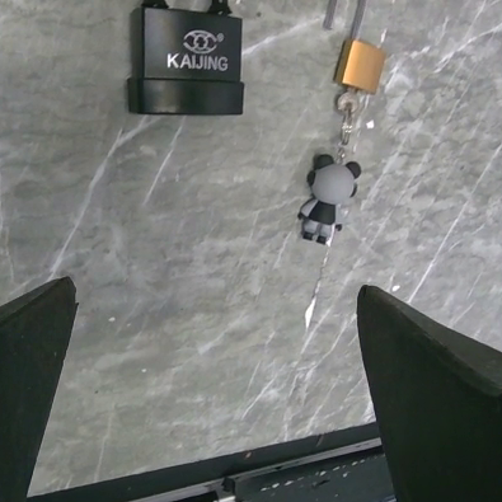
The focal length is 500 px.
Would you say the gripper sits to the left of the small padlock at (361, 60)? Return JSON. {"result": true}
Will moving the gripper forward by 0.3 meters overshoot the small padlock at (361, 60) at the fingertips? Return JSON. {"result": true}
